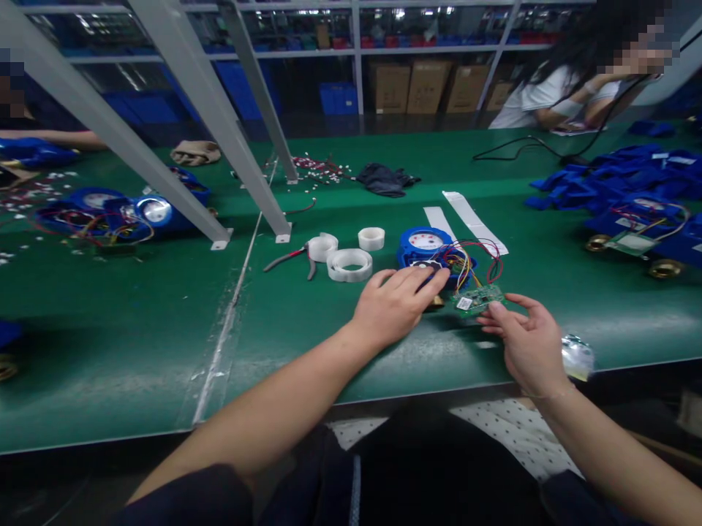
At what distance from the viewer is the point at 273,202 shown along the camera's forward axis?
47.0cm

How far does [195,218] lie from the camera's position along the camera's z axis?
0.472 m

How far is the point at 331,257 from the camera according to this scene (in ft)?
1.386

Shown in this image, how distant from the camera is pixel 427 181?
0.682 m

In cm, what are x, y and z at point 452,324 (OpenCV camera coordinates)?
(17.6, 14.0, 37.0)

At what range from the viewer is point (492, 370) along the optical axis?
1.042ft

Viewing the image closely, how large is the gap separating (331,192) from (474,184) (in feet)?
1.414

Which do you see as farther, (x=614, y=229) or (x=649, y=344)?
(x=614, y=229)

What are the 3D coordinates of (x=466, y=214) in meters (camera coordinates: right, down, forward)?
(0.296, -0.166, 0.558)

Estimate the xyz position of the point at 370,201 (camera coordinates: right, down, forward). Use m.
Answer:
(0.056, -0.227, 0.633)

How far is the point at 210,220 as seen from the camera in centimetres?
50.0

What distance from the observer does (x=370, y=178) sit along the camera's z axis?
663 mm

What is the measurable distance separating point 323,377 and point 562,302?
1.400 feet

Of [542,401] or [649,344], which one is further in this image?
[649,344]

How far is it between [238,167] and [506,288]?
1.756ft

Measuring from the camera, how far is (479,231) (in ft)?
1.668

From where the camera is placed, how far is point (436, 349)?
12.65 inches

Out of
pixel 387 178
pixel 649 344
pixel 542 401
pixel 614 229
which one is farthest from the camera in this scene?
pixel 387 178

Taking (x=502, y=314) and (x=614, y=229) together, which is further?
(x=614, y=229)

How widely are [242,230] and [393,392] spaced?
540mm

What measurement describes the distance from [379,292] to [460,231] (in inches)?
13.66

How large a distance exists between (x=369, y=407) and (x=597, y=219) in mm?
662

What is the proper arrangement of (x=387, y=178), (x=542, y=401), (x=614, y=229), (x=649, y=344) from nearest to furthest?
1. (x=542, y=401)
2. (x=649, y=344)
3. (x=614, y=229)
4. (x=387, y=178)
